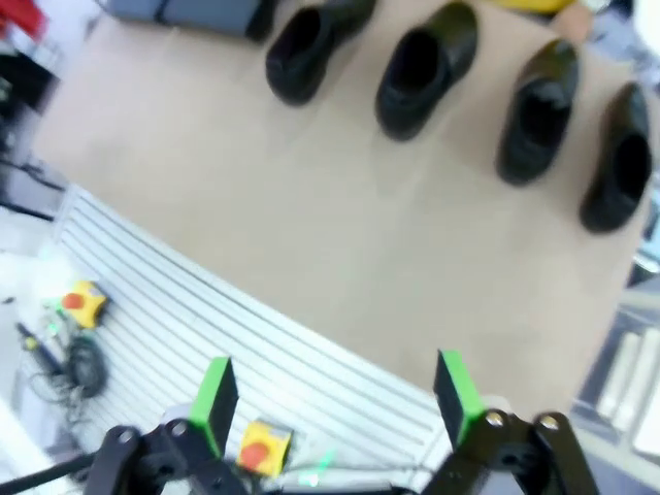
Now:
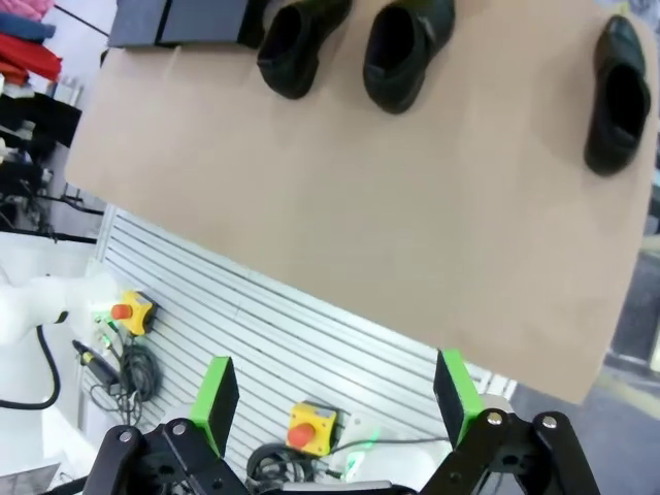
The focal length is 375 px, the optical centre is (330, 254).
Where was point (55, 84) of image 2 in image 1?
[36, 44]
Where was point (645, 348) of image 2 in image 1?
[593, 393]
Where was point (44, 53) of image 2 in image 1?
[33, 7]
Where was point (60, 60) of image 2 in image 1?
[49, 20]
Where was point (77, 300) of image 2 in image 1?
[28, 281]
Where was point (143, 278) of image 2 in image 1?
[98, 268]
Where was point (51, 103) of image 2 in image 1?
[27, 63]
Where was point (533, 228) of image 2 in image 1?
[521, 277]
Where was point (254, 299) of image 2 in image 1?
[215, 307]
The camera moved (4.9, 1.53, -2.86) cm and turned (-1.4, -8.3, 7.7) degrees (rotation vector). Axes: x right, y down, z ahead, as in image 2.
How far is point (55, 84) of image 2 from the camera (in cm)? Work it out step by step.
In image 1: (36, 44)
Lens distortion: too large to triangulate
Depth: about 236.6 cm
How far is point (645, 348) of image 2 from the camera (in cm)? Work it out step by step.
In image 1: (593, 393)
Lens distortion: too large to triangulate
Depth: about 101.9 cm
